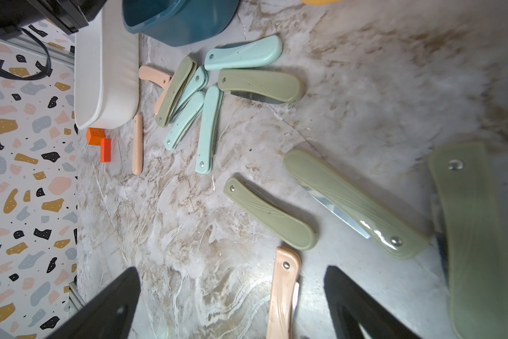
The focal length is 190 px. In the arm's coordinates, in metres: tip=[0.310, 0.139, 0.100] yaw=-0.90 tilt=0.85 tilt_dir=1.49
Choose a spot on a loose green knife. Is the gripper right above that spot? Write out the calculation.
Loose green knife: at (270, 218)
Going straight down, the gripper lands at: (294, 242)
Offset right in the picture ≈ -0.021 m
Offset up in the picture ≈ 0.015 m
Picture right, in the arm's axes = (cos(yaw), sin(yaw)) = (cos(-0.90), sin(-0.90)) = (0.622, -0.783)
Picture up, in the arm's axes = (-sin(yaw), cos(yaw)) = (0.783, 0.622)
Move = offset right × picture right + offset up × picture up = -0.021 × (0.622, -0.783) + 0.015 × (0.783, 0.622) = (-0.001, 0.026) m
Target = tip + move = (0.310, 0.139) + (-0.001, 0.026) = (0.309, 0.165) m
Length of the move = √((-0.001)² + 0.026²) = 0.026 m
Lined up (within 0.02 m)? 0.026 ≥ 0.02, so no
